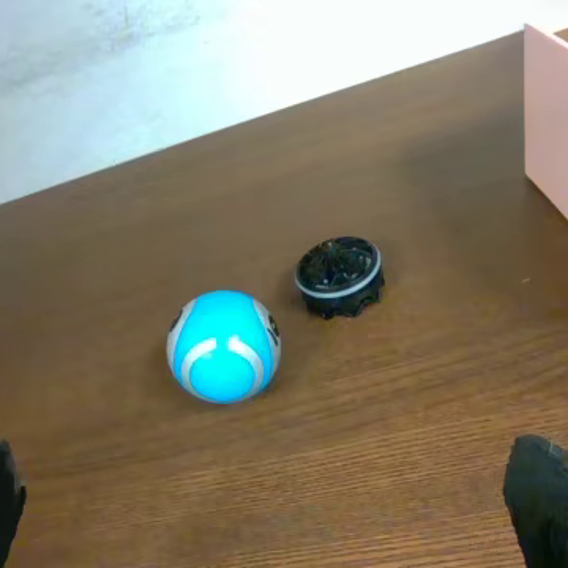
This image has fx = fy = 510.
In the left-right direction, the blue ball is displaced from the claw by 0.8 inches to the left.
